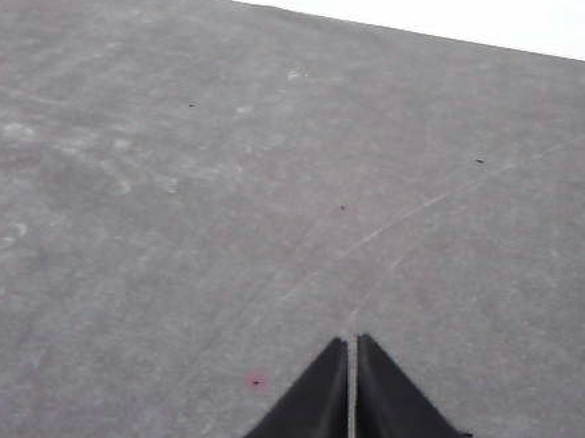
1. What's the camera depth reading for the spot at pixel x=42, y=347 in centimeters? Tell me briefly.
27.0 cm from the camera.
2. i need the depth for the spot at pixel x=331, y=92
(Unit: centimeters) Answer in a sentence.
The depth is 52.1 cm.
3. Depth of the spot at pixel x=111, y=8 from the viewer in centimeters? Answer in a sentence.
I'd say 65.3 cm.
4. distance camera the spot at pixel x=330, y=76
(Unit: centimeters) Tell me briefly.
Approximately 55.1 cm.
